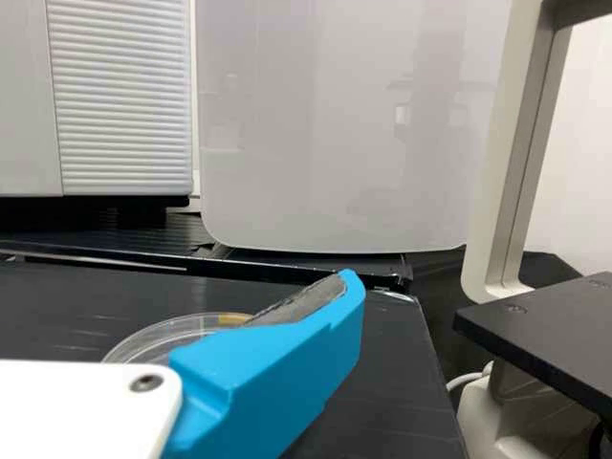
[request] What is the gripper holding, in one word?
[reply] Nothing
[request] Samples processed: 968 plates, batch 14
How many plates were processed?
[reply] 968 plates
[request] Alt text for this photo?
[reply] A blue gripper finger reaches over a black surface with a clear round dish, in front of pale lab-style equipment.
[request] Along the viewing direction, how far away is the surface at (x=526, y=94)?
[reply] around 29.1 cm
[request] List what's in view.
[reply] blue gripper finger, clear round dish, black surface, white ribbed panel, large pale panel, off-white frame, black platform
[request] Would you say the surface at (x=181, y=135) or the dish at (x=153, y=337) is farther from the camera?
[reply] the surface at (x=181, y=135)
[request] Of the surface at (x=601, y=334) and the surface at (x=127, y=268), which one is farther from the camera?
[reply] the surface at (x=127, y=268)
